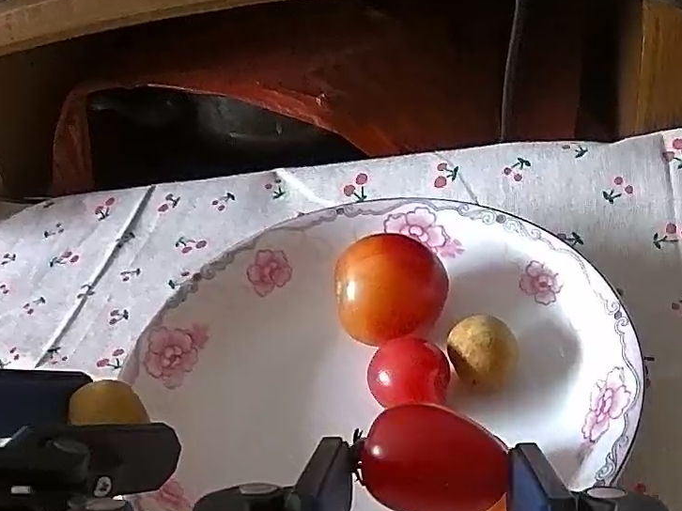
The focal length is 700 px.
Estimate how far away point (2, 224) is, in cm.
38.6
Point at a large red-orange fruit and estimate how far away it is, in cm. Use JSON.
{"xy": [391, 287], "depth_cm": 25.1}
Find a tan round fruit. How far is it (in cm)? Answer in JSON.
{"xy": [106, 400], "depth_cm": 17.3}
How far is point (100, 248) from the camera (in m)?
0.358
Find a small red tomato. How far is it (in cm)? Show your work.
Position in the image: (410, 372)
Opposite edges: (366, 373), (451, 370)
Span in pixels = sqrt((451 - 366)^2 + (373 - 370)^2) = 85 px
Physical span: about 3.0 cm
Distance = focal length * physical span / span in pixels = 700 * 3.0 / 85 = 24.7 cm
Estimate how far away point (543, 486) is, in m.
0.113
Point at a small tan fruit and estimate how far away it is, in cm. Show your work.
Position in the image: (482, 350)
Opposite edges: (481, 316), (481, 392)
Span in pixels = 392 - 316 = 76 px
Physical span: about 2.6 cm
Distance = focal length * physical span / span in pixels = 700 * 2.6 / 76 = 23.9 cm
